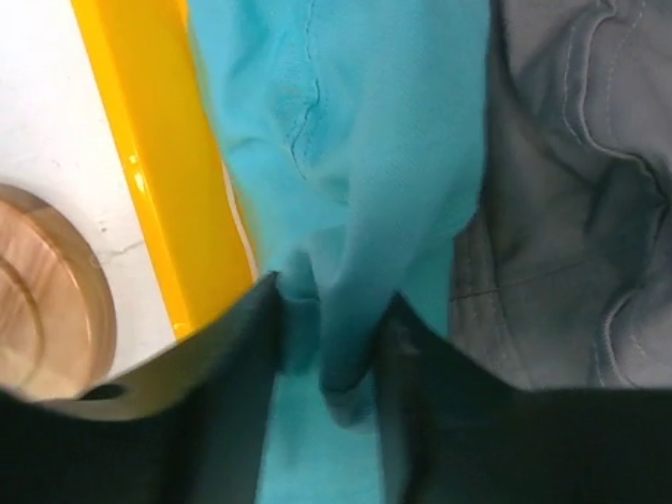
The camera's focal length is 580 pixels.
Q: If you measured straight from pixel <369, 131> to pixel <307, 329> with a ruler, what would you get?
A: 2.2 inches
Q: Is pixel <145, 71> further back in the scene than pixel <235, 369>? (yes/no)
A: Yes
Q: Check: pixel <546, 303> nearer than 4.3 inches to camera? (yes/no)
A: No
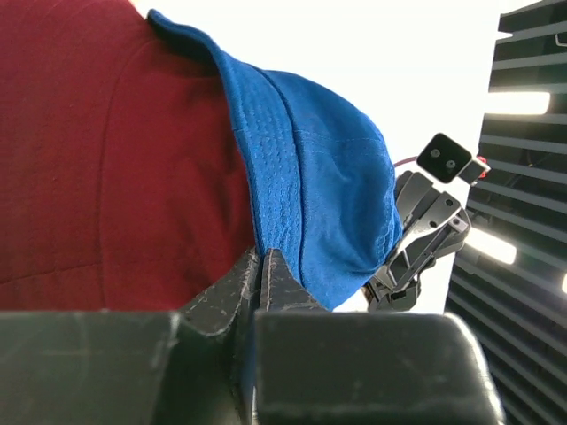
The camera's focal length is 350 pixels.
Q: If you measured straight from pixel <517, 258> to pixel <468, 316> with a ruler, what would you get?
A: 24.8 inches
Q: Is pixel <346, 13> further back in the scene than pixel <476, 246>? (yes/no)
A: No
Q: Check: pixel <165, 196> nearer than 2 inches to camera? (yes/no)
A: No
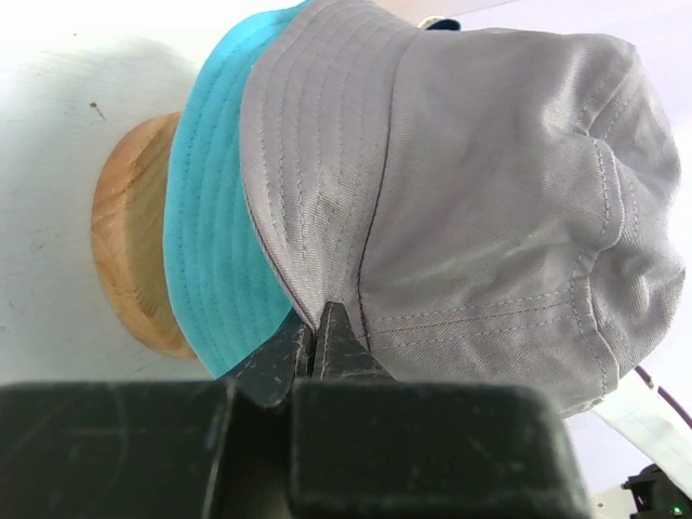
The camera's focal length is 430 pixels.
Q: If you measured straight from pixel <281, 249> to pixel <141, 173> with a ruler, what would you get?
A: 5.1 inches
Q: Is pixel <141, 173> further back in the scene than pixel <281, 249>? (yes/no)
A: Yes
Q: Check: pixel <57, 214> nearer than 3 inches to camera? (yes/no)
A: No
